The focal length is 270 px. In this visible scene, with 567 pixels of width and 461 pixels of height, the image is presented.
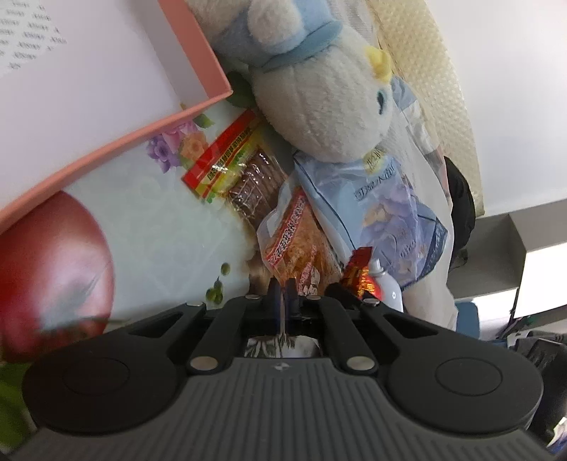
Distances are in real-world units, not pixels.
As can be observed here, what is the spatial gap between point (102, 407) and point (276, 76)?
0.183m

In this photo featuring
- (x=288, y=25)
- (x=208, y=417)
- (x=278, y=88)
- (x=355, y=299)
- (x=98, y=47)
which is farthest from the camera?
(x=355, y=299)

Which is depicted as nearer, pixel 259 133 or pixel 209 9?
pixel 209 9

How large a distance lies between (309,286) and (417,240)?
17.3 cm

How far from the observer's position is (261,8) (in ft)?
0.336

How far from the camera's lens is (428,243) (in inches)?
12.54

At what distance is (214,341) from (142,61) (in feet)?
0.457

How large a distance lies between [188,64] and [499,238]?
8.004ft

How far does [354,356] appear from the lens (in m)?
0.063

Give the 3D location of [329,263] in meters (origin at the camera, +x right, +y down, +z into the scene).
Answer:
(0.045, 0.039, 0.252)

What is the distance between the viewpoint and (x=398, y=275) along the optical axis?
0.306m

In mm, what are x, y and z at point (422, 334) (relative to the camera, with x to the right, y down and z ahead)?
(47, 38, 74)

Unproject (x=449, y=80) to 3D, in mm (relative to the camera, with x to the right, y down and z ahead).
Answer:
(1072, -912, 1277)

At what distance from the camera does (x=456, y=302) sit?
1659mm

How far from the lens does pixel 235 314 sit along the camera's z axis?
89 mm

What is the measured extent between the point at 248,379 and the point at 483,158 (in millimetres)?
2131

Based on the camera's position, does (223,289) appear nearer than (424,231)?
Yes

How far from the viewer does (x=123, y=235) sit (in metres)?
0.099

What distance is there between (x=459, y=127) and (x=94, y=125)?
1.936 meters

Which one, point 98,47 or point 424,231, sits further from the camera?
point 424,231

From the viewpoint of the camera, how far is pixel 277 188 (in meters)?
0.202

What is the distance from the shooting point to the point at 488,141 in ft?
4.657

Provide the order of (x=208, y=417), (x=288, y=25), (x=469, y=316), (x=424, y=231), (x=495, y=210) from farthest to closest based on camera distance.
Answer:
1. (x=495, y=210)
2. (x=469, y=316)
3. (x=424, y=231)
4. (x=288, y=25)
5. (x=208, y=417)
